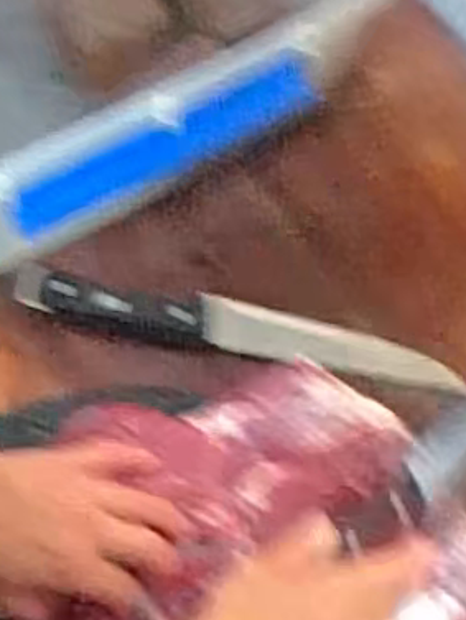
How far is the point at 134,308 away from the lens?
0.706 meters

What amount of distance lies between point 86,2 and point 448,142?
0.312m

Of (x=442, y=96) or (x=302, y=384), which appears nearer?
(x=302, y=384)

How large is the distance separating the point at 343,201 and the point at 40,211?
25.0cm

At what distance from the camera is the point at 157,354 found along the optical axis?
70.7 centimetres

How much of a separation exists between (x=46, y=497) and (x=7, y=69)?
404 mm

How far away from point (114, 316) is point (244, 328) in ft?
0.295

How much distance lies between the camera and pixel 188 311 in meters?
0.711

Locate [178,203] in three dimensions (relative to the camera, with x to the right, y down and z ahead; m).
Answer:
(-0.041, -0.080, 0.770)

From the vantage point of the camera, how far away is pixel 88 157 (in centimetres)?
64.1

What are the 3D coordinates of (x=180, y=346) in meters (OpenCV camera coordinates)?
(-0.037, 0.025, 0.709)

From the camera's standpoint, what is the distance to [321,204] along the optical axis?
0.783 meters

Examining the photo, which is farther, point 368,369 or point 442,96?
point 442,96

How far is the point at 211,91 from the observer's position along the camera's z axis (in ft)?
2.188

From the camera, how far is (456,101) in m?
0.838

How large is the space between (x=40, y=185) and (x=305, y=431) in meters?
0.230

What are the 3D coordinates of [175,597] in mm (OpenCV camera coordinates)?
(-34, 166, 596)

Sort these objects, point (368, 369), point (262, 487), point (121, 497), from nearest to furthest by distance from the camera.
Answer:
point (121, 497) < point (262, 487) < point (368, 369)

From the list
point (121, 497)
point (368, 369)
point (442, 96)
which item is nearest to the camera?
point (121, 497)

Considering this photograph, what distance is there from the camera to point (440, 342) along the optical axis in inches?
29.94

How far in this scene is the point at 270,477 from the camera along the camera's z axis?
0.646m
